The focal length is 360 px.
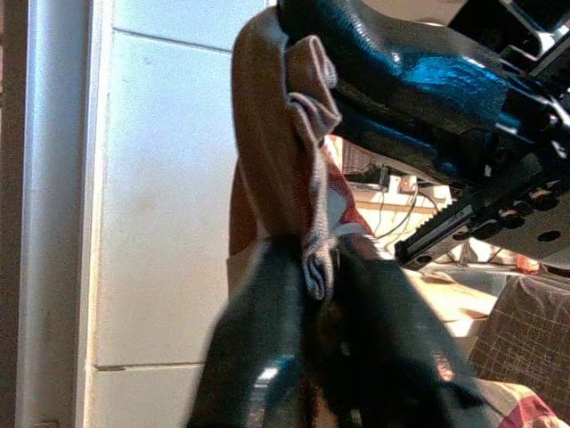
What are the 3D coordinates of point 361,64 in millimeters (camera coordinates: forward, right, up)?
(83, 17, 35)

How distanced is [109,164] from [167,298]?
0.430 feet

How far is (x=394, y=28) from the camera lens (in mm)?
86

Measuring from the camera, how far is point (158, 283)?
1.097 feet

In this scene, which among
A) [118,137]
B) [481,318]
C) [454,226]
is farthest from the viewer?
[481,318]

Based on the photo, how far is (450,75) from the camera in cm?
8.7

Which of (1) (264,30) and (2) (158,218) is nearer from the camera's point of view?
(1) (264,30)

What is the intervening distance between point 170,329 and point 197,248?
8.2 centimetres

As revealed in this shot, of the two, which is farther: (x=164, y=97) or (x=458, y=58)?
(x=164, y=97)

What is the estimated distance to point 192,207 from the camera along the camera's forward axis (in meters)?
0.334

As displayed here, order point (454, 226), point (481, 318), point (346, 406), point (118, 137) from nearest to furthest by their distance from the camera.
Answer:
point (346, 406), point (454, 226), point (118, 137), point (481, 318)

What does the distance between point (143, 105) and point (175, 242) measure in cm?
12.2

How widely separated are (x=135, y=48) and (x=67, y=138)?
0.304 feet

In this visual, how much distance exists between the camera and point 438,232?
0.117 m

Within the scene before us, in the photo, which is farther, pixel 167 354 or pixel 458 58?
pixel 167 354

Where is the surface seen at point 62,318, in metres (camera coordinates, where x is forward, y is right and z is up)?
(0.306, -0.191, -0.088)

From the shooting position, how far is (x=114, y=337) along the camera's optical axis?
0.328m

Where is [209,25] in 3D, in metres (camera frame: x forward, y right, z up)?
(0.318, -0.069, 0.167)

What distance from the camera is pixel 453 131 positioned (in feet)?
0.314

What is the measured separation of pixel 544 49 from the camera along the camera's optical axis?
0.113m

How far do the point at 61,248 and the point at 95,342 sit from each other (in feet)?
0.299

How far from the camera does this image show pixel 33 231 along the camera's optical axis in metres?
0.287

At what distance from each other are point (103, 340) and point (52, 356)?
0.039 metres
